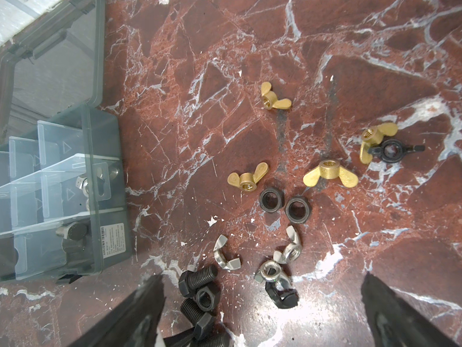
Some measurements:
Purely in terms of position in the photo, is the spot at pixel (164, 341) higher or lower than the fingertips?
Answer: Lower
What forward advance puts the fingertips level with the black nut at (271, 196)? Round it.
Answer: 5 inches
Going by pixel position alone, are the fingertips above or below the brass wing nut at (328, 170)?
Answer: Below
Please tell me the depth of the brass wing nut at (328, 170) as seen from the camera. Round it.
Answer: 7 inches
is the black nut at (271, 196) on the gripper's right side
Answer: Yep
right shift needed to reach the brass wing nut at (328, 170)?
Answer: Yep
